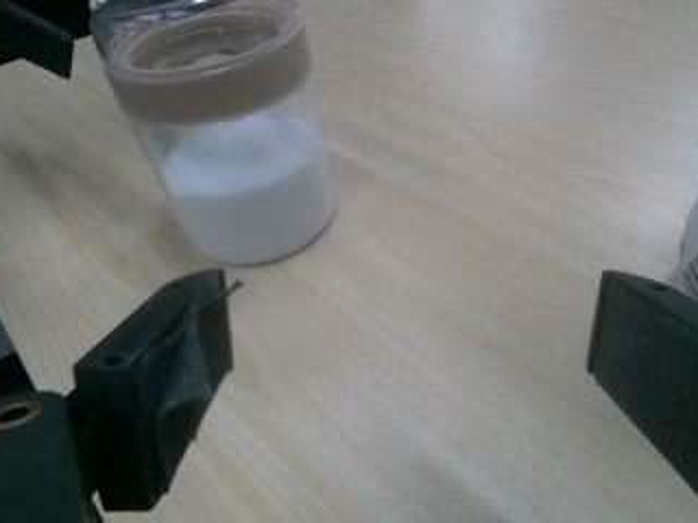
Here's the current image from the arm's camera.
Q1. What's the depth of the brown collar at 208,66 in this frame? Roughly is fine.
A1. Approximately 0.16 m.

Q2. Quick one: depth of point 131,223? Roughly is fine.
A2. 0.27 m from the camera.

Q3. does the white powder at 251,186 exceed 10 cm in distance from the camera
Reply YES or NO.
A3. YES

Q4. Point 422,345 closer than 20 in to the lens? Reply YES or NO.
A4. YES

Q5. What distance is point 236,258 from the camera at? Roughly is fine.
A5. It's roughly 0.22 m from the lens.

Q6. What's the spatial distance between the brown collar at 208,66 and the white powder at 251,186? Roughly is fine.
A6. 0.05 m or so.

